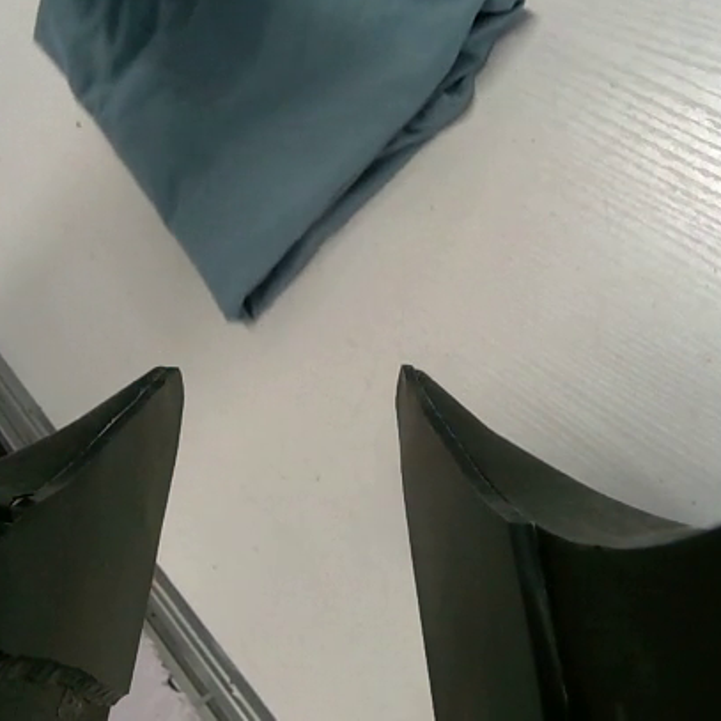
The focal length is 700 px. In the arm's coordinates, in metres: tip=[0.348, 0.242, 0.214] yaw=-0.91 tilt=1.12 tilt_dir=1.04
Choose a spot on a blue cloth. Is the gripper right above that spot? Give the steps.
Blue cloth: pixel (291, 29)
Going straight down, the gripper lands at: (567, 383)
Offset right in the picture ≈ -0.134 m
Offset up in the picture ≈ 0.191 m
Picture right, in the arm's axes = (cos(yaw), sin(yaw)) = (cos(-0.91), sin(-0.91)) = (0.614, -0.790)
Picture up, in the arm's axes = (-sin(yaw), cos(yaw)) = (0.790, 0.614)
Move = offset right · picture right + offset up · picture up = -0.134 · (0.614, -0.790) + 0.191 · (0.790, 0.614) = (0.069, 0.223) m
Goal = tip + move = (0.348, 0.242) + (0.069, 0.223) = (0.417, 0.465) m
Distance to move = √(0.069² + 0.223²) = 0.233 m
Lined up (within 0.02 m)? 0.233 ≥ 0.02, so no
